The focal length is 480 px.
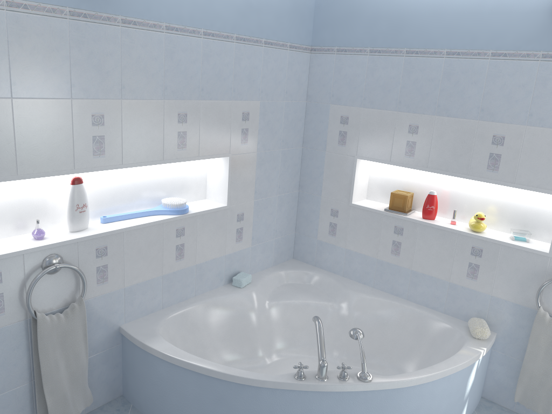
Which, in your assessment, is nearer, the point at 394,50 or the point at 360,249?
the point at 394,50

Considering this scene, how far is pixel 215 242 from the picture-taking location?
3065 millimetres

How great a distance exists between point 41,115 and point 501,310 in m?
2.65

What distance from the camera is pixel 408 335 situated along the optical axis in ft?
10.1

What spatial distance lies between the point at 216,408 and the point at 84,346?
2.40ft

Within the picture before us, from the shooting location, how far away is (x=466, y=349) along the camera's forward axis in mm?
2644

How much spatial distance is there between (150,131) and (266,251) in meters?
1.37

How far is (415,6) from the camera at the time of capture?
285 cm

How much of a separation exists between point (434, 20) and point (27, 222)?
2.47 meters

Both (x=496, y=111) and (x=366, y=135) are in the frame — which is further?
(x=366, y=135)

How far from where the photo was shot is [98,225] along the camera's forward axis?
99.1 inches

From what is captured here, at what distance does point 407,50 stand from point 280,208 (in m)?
1.37

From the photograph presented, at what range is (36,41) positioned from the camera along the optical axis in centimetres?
197

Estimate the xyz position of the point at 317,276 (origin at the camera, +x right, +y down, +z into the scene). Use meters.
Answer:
(0.30, 0.52, 3.54)

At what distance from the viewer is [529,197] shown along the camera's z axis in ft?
9.16

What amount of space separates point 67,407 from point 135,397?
0.38m

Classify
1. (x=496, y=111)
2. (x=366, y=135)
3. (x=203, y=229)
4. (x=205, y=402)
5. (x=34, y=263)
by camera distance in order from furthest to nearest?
(x=366, y=135)
(x=203, y=229)
(x=496, y=111)
(x=205, y=402)
(x=34, y=263)

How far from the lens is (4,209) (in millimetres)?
2210

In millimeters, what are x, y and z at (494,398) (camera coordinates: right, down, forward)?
(1333, 1168, 2922)

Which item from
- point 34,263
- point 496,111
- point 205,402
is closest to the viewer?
point 34,263

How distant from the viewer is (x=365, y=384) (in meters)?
2.28

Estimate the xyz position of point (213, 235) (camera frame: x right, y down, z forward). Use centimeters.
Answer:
(-40, 18, 303)

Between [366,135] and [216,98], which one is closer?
[216,98]
